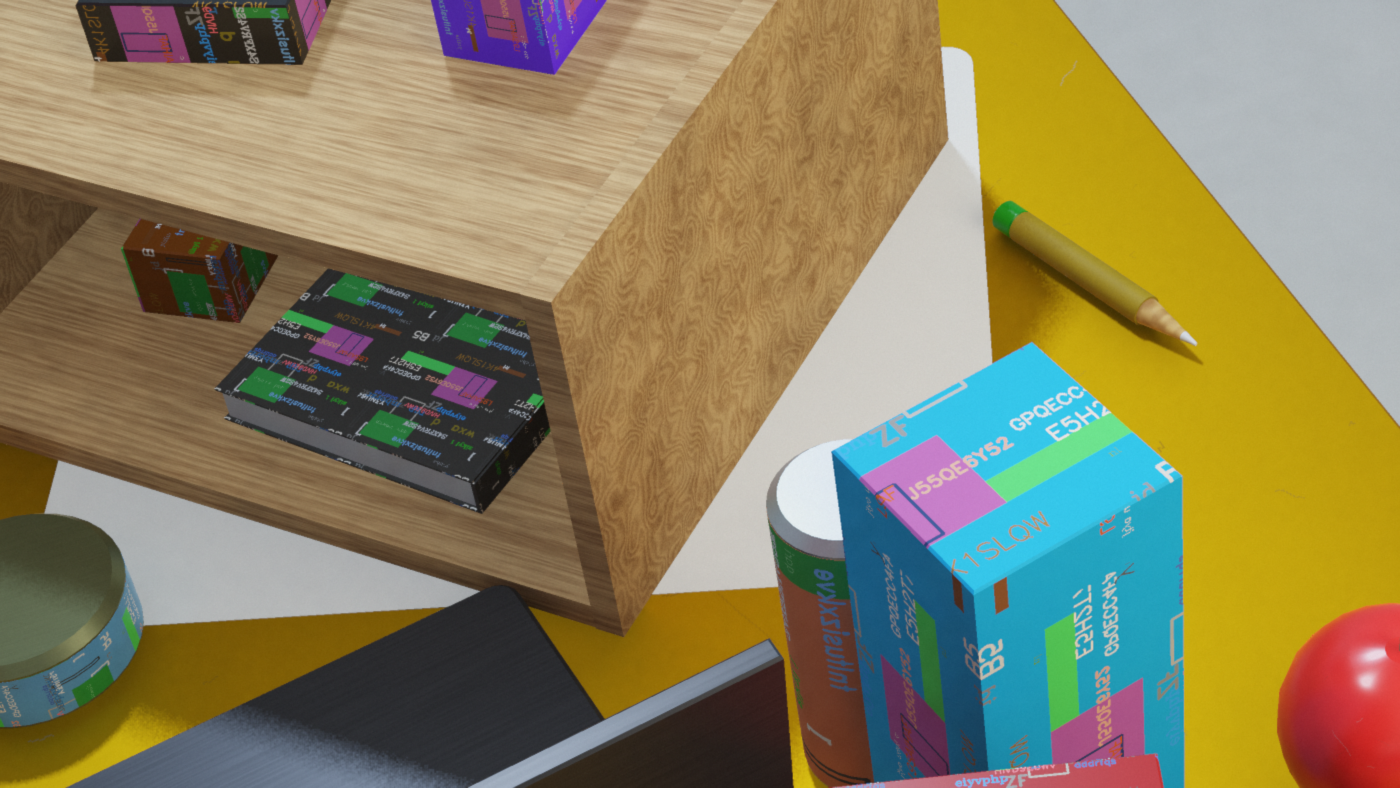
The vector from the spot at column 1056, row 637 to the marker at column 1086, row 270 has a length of 35 cm.
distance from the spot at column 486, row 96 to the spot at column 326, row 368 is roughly 17 cm
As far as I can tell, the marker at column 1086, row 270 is 116 cm from the camera.
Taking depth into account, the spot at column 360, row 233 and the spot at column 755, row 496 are 21 cm apart.
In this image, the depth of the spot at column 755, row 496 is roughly 111 cm.
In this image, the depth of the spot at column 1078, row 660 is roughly 84 cm.
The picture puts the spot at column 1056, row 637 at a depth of 83 cm.
